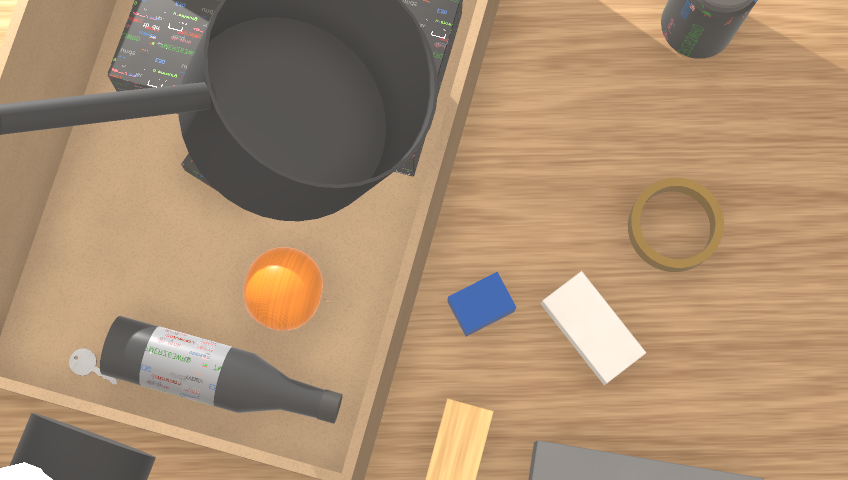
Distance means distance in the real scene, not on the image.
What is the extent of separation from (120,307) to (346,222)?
0.798ft

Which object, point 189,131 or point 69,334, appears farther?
point 69,334

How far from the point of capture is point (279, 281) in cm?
124.2

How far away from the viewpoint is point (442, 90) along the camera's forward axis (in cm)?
136.7

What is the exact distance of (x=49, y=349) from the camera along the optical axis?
131.0 cm

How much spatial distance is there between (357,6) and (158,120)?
313 millimetres

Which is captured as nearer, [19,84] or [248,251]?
[19,84]

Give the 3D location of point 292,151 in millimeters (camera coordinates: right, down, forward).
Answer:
(-117, -79, 1162)

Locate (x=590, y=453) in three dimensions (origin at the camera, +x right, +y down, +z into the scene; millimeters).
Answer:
(159, 204, 1250)

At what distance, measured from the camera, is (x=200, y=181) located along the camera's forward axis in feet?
4.42

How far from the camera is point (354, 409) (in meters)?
1.30

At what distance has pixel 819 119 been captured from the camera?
4.477ft

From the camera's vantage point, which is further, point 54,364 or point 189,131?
point 54,364

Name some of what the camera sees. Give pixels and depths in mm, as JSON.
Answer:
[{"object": "key", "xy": [86, 364], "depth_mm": 1305}]

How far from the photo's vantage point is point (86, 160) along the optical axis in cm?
135.0

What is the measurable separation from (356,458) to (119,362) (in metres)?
0.30

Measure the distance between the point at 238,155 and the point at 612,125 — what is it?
47.3 cm

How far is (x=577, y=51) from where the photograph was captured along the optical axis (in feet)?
4.52
